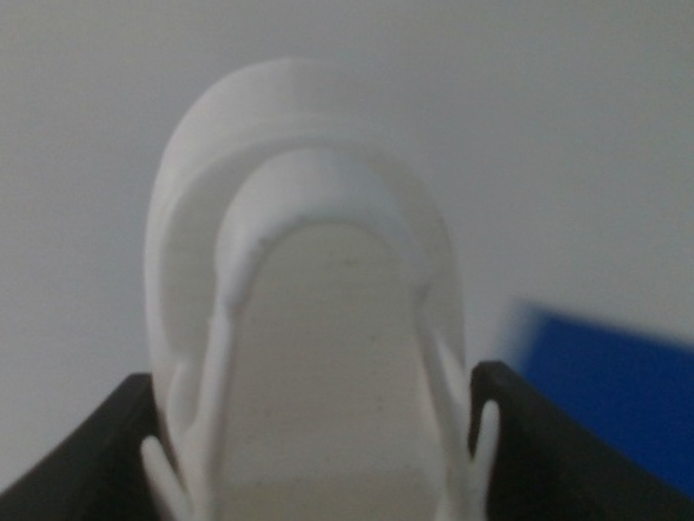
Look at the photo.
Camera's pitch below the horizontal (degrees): 77°
